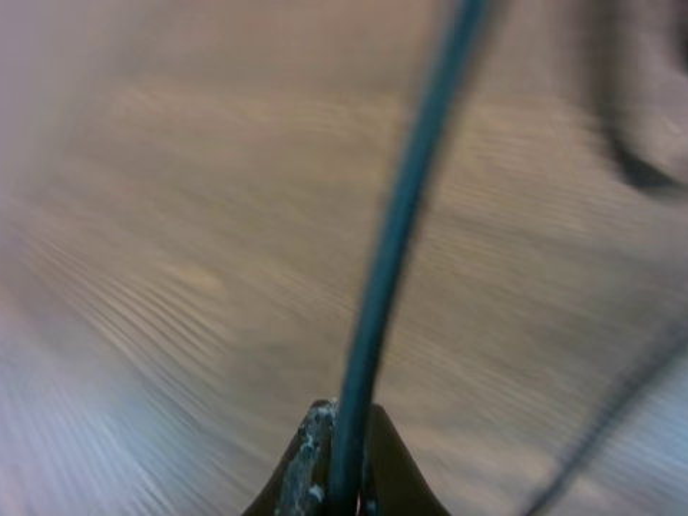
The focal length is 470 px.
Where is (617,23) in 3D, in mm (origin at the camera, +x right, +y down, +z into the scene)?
(147, -126, 243)

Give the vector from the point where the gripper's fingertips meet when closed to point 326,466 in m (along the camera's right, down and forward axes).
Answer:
(-0.005, -0.005, -0.028)

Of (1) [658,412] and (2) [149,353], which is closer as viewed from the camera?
(1) [658,412]

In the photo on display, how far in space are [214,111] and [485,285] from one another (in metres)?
0.322

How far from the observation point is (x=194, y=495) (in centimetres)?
25.4

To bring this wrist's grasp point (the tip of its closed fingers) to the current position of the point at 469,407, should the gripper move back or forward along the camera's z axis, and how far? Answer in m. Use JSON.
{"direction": "forward", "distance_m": 0.103}

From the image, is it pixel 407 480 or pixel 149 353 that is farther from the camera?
pixel 149 353

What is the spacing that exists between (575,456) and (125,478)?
256 millimetres

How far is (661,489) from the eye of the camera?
153mm

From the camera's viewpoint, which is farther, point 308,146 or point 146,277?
point 146,277

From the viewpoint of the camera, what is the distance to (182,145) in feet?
1.427

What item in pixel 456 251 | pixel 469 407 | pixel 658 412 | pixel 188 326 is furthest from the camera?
pixel 188 326

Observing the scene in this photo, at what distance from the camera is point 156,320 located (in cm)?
33.9

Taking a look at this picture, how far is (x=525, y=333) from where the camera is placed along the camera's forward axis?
19.9 cm

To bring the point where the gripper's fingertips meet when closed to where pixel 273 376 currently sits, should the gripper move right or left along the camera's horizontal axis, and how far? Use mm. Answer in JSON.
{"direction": "left", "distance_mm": 42}

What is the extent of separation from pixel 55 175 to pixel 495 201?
551mm

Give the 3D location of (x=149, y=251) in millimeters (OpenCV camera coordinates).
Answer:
(-158, -5, 384)

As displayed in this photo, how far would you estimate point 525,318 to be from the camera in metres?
0.201

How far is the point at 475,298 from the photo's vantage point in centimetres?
21.8

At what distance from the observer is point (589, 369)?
18.0 centimetres

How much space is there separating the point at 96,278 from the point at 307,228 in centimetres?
22.7

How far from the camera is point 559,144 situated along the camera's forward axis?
230 mm

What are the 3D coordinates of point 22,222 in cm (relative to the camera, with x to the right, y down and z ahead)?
(-38.3, -4.2, 56.2)

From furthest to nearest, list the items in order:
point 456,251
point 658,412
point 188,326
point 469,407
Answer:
point 188,326 > point 456,251 > point 469,407 > point 658,412

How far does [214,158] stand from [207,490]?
257 millimetres

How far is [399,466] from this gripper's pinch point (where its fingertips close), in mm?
30

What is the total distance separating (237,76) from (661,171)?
1.206ft
